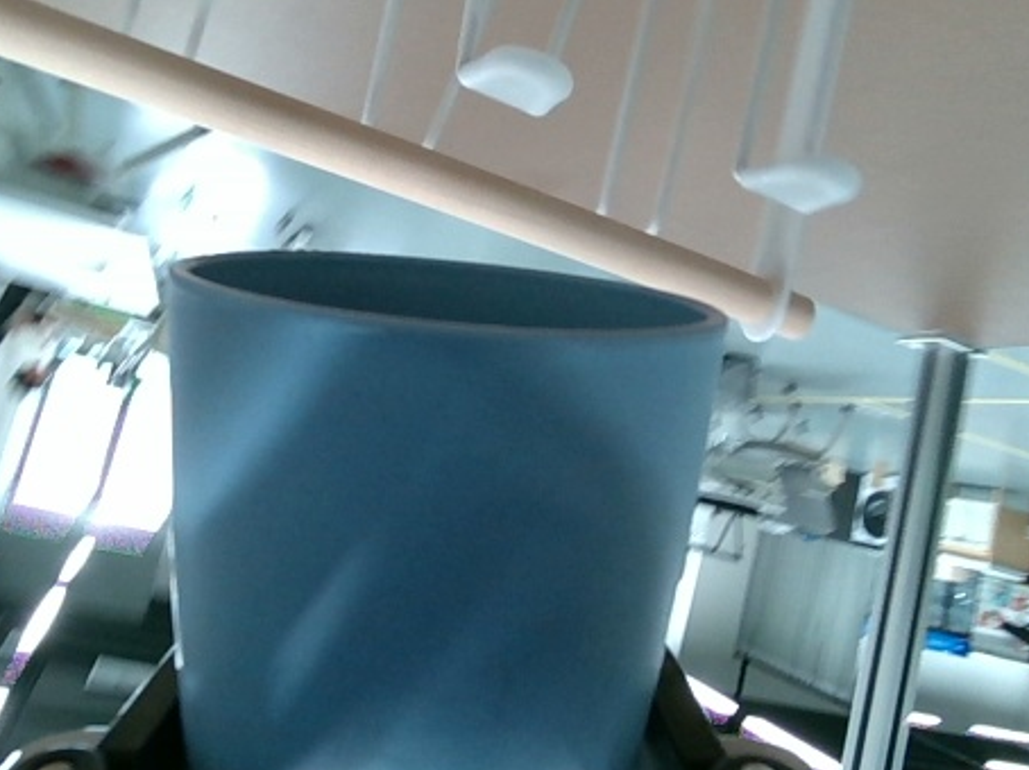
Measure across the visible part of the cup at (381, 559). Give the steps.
True span ≈ 6.4 cm
Edges: (173, 559), (683, 559)
Apparent span = 683 − 173 = 510 px
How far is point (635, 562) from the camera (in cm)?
10.4
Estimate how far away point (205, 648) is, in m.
0.107
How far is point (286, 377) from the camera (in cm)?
9.0
